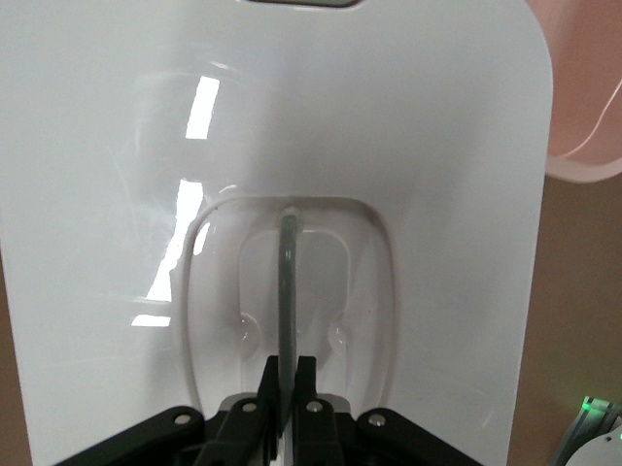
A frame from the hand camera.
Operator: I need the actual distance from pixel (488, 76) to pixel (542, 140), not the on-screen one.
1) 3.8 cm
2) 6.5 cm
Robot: 1
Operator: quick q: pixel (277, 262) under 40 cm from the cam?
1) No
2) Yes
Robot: 2
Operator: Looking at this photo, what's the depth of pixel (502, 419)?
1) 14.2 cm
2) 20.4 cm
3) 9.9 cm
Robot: 2
